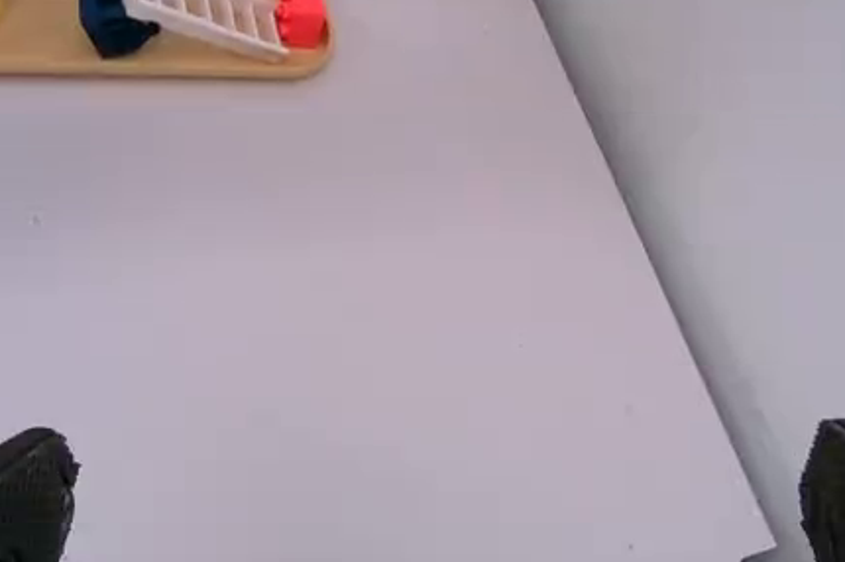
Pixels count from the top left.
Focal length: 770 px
Is the tool tip left of the dark blue block?
Nope
How far left or right of the fingertips is the wooden tray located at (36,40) (cm)? A rough figure will do. Leave out the unit. Use signs: + is right.
-23
With 62cm more along my pointing direction, would I still be short of the wooden tray?
Nope
How much approach distance remains between the fingertips and the dark blue block (cm)? A rough figure will do. Leave out the unit.
35
